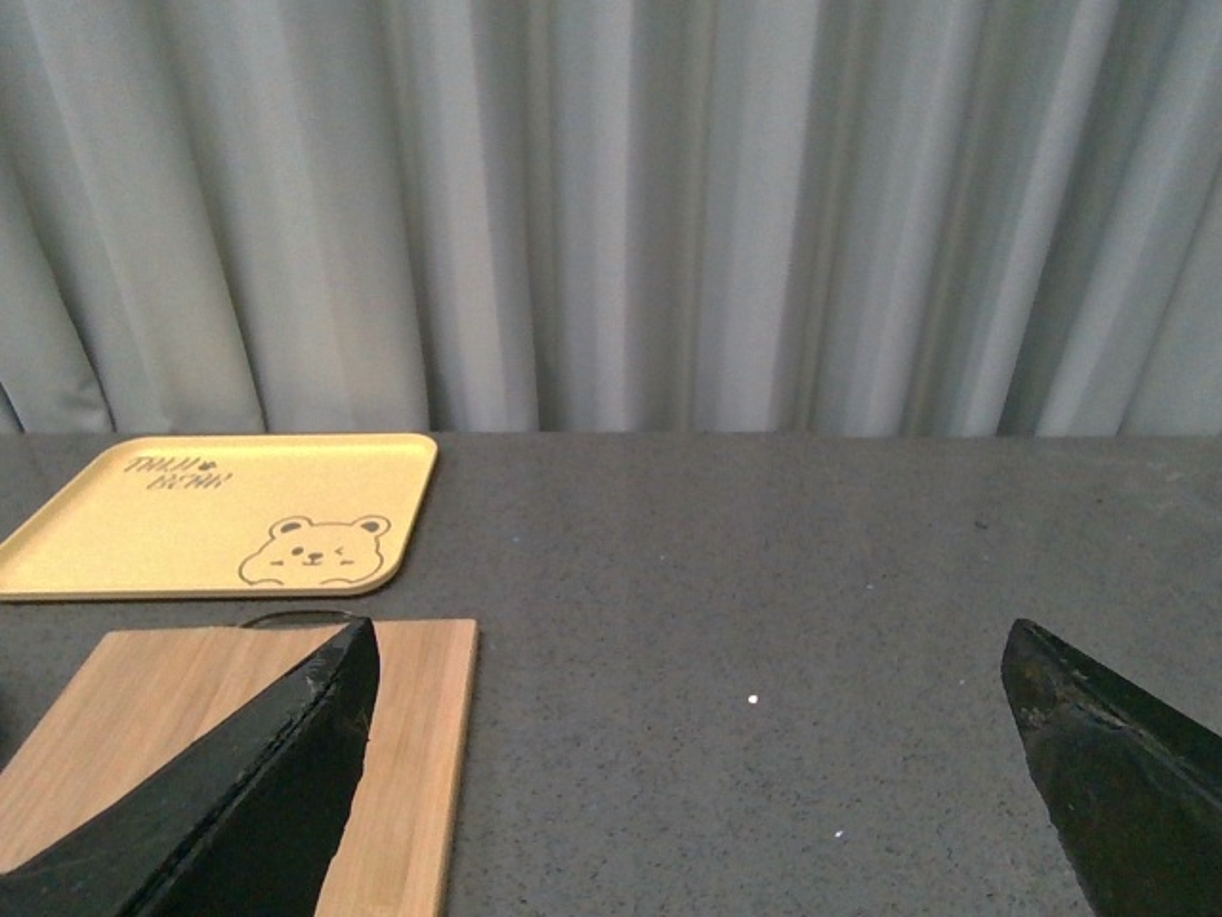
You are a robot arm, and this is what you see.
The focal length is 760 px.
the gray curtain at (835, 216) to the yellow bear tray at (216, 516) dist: 606 millimeters.
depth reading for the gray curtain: 703 millimeters.
